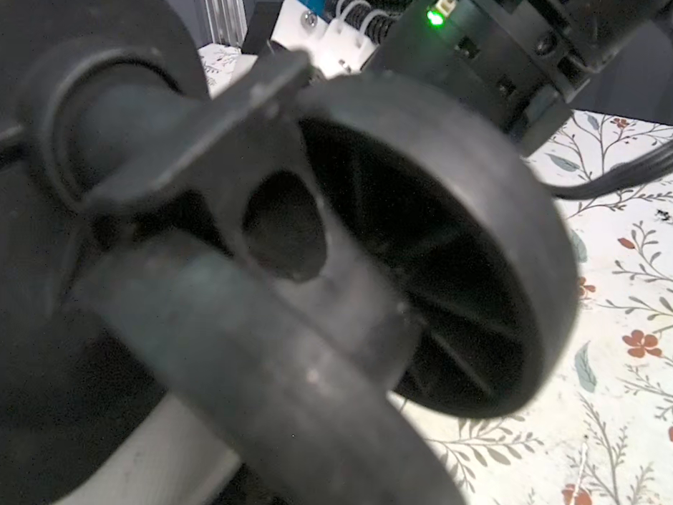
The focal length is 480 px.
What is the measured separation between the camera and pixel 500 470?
0.22 meters

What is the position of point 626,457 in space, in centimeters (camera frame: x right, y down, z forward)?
(13.3, 8.8, 22.2)

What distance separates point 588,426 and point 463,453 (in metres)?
0.06

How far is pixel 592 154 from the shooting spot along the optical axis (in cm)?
40.5

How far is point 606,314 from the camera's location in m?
0.28

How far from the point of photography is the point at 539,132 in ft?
0.50

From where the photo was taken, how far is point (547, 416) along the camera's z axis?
23.8 cm

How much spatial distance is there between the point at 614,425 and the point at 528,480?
0.05m

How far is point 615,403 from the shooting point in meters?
0.24

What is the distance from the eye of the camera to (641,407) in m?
0.24

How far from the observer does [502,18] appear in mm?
134

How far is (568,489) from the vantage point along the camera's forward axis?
213 mm

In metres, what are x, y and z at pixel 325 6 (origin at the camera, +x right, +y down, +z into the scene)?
(-0.005, -0.100, 0.213)

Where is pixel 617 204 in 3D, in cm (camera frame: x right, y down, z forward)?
(20.4, -3.2, 35.5)
